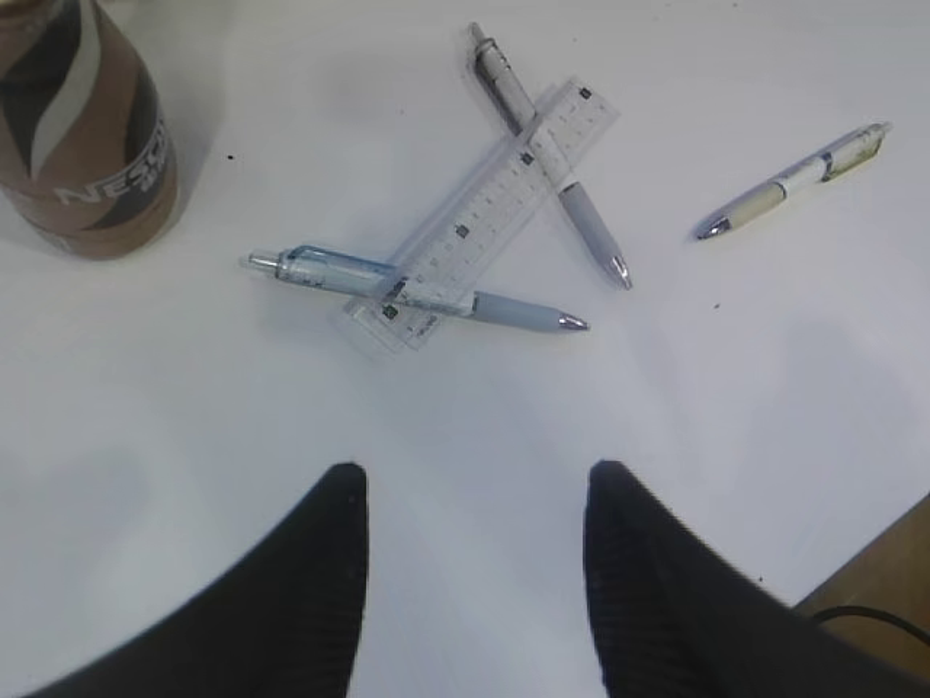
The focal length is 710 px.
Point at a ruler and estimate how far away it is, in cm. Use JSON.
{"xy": [443, 261], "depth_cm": 30.7}
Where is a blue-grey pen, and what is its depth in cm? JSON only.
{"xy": [308, 265], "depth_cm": 29.6}
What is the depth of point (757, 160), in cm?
37.8
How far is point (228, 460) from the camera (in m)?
0.276
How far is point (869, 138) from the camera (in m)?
0.390
